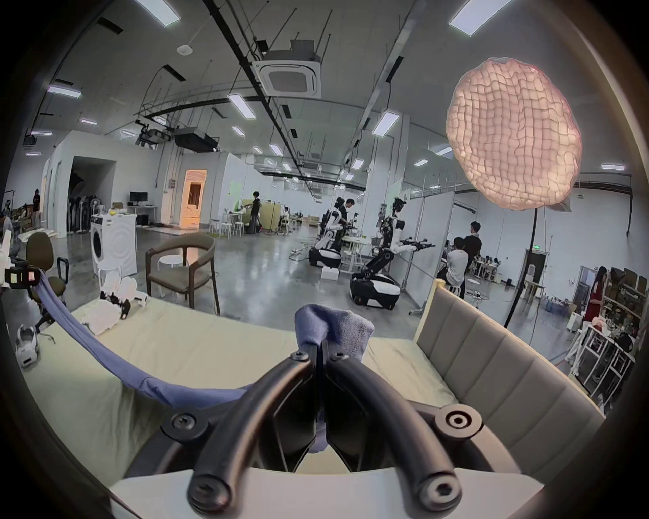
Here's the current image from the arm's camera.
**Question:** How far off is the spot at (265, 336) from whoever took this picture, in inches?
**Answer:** It's about 34.0 in away.

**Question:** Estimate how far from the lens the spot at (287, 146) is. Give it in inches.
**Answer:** Somewhere near 246.8 in.

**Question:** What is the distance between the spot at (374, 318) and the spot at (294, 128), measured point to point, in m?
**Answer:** Around 7.319 m.

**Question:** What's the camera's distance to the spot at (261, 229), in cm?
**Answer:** Depth: 722.8 cm.

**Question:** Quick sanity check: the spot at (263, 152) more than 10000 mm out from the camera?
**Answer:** Nope

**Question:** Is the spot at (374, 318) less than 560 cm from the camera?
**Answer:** Yep

